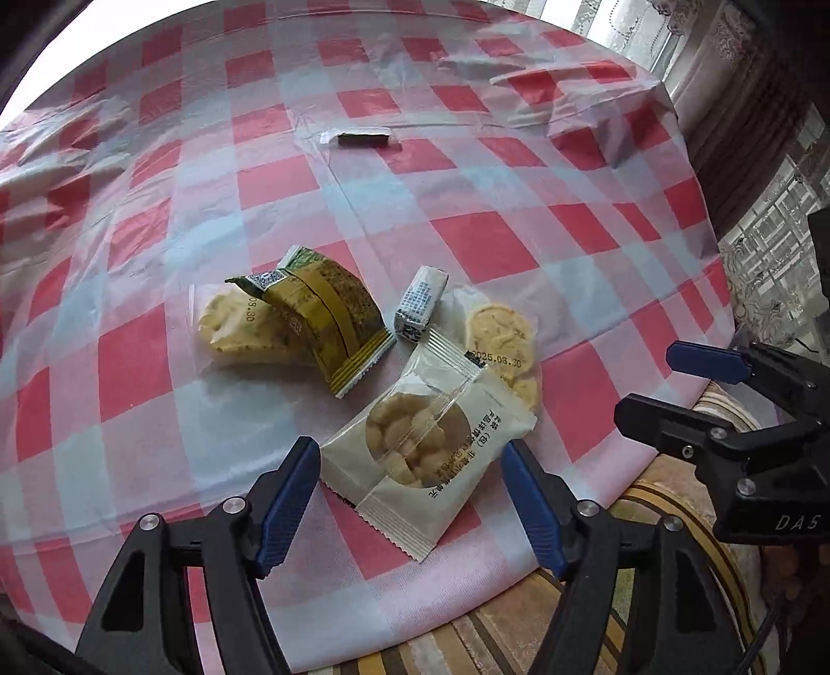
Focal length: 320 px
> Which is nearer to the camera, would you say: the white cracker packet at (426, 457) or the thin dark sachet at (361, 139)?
It looks like the white cracker packet is nearer.
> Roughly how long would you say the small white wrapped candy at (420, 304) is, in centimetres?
3.7 centimetres.
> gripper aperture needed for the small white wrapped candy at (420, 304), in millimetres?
16 millimetres or so.
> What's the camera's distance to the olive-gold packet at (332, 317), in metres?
The camera is 0.118 metres from the olive-gold packet at (332, 317).
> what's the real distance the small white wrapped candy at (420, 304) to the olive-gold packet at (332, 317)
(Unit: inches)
About 1.6 inches apart.
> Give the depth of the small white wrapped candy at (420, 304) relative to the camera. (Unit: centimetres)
Approximately 14.1 centimetres.
